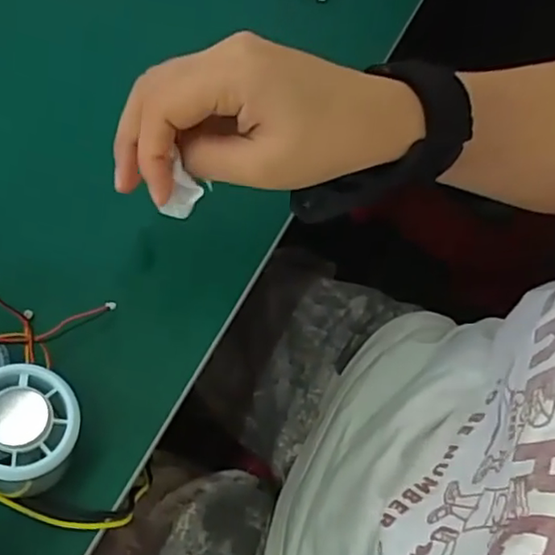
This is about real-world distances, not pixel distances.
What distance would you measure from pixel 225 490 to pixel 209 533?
0.053 metres

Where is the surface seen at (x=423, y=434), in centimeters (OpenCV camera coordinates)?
(9.1, 10.6, 42.1)

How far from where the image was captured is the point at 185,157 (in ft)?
0.958

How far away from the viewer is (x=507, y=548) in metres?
0.277

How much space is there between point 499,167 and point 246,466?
15.23 inches

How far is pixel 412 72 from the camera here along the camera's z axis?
32.5 cm

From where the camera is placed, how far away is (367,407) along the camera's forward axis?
487 mm

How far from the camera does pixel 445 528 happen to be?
339 millimetres

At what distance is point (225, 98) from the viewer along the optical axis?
0.895ft

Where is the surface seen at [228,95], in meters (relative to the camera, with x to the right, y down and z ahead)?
(-0.024, -0.076, 0.272)

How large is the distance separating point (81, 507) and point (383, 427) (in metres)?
0.221

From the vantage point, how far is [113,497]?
332 mm

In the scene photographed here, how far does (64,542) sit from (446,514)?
21.2 centimetres

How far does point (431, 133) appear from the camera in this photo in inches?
12.57

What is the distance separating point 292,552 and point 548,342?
24.2cm

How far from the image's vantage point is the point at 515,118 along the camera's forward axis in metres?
0.362

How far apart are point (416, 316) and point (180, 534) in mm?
273

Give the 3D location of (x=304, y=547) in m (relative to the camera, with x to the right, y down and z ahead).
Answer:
(0.016, 0.196, 0.437)
